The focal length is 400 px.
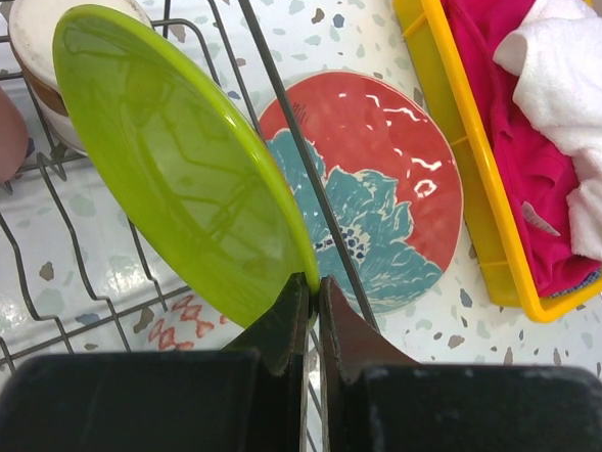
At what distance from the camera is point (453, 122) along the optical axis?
0.39 metres

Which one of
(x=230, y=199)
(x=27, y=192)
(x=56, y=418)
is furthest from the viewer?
(x=27, y=192)

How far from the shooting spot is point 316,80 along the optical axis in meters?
0.35

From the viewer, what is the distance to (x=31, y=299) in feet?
0.89

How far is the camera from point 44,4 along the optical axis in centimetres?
20.2

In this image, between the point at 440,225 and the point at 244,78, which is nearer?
the point at 244,78

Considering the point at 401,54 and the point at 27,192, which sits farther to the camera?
the point at 401,54

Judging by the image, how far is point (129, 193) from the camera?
0.21 meters

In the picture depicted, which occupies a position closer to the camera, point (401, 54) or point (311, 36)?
point (311, 36)

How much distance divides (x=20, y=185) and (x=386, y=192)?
0.29m

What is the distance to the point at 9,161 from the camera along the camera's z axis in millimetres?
239

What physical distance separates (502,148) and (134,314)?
1.121 feet

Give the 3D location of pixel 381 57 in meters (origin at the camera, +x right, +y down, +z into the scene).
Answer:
(0.083, -0.172, 0.411)

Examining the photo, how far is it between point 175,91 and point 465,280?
1.142 ft

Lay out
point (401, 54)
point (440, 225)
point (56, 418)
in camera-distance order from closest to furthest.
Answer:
point (56, 418), point (440, 225), point (401, 54)

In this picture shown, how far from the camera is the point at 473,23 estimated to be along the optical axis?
0.36m

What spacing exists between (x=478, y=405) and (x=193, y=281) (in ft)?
0.66

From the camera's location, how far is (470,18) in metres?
0.36

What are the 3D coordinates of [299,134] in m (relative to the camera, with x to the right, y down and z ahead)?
(0.000, -0.053, 0.234)

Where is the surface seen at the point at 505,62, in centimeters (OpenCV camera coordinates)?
(17.8, -14.2, 34.3)

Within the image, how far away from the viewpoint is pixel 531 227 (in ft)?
1.22

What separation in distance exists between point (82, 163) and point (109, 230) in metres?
0.05

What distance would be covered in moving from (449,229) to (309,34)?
228 millimetres
